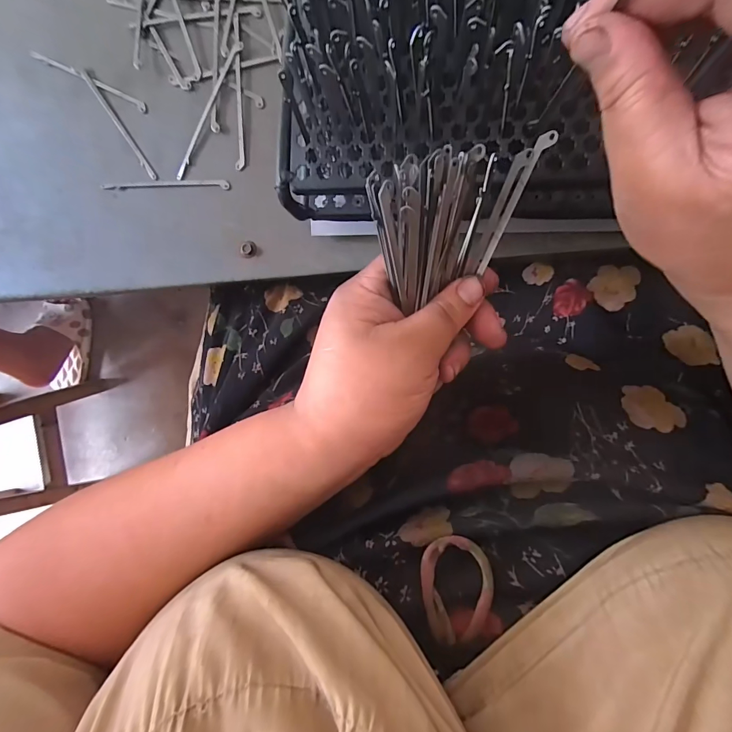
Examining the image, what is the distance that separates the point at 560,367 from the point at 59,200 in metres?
0.422

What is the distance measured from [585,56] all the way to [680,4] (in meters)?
0.025

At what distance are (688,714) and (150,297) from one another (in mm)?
959

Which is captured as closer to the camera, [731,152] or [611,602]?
[731,152]

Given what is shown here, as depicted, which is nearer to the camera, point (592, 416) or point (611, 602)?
point (611, 602)

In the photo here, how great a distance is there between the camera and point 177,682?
0.442ft

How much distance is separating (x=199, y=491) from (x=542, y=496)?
6.92 inches

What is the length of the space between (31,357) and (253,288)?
79.9cm

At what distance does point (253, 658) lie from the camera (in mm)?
132

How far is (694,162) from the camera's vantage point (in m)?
0.121

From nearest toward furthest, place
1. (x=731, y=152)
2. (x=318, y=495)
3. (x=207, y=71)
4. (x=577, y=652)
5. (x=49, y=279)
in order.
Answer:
(x=731, y=152), (x=577, y=652), (x=318, y=495), (x=207, y=71), (x=49, y=279)

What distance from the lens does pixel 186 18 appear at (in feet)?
0.989

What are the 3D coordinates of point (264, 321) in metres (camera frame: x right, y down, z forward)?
(-0.087, -0.038, 0.333)

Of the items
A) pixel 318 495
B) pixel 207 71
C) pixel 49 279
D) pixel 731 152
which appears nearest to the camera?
pixel 731 152

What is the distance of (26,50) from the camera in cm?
32.4

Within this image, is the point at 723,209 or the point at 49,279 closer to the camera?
the point at 723,209

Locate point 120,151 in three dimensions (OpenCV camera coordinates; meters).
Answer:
(-0.203, -0.177, 0.321)

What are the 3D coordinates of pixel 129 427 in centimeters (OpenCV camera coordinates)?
(-56.9, 14.8, 93.4)

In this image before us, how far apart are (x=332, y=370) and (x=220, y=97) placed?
263mm

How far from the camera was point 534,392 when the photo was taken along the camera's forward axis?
0.806 ft

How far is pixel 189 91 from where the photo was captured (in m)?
0.310

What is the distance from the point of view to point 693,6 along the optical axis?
112 millimetres

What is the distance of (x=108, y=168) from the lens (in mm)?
324
